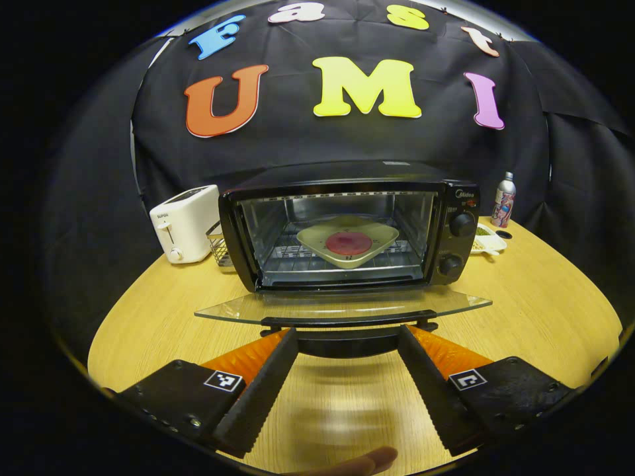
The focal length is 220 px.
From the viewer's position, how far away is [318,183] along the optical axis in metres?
0.218

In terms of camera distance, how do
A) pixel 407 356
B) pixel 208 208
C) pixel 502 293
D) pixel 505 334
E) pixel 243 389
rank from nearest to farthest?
pixel 243 389 < pixel 407 356 < pixel 505 334 < pixel 502 293 < pixel 208 208

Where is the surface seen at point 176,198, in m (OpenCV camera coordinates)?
(-0.361, -0.113, 0.438)

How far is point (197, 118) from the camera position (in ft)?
1.626

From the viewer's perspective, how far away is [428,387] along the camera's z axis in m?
0.068

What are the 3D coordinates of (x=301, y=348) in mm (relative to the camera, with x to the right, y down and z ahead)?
(-14, 88, 131)

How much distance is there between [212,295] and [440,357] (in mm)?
359

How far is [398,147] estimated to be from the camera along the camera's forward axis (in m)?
0.540

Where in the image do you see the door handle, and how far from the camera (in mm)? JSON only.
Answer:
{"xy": [349, 322], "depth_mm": 139}

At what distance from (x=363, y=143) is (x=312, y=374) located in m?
0.612

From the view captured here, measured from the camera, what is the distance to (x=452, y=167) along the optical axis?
0.555 meters

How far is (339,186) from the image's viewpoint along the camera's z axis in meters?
0.216

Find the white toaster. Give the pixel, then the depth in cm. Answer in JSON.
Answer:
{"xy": [186, 223], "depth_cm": 38.5}

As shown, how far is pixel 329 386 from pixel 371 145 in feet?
2.057

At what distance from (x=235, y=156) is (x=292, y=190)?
0.461 meters

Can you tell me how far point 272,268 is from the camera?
320 mm

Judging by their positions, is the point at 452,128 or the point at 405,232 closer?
the point at 405,232

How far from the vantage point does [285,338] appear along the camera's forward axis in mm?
124

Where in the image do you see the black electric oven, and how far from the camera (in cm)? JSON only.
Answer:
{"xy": [352, 229], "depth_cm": 36.9}

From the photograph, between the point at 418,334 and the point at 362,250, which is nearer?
the point at 418,334
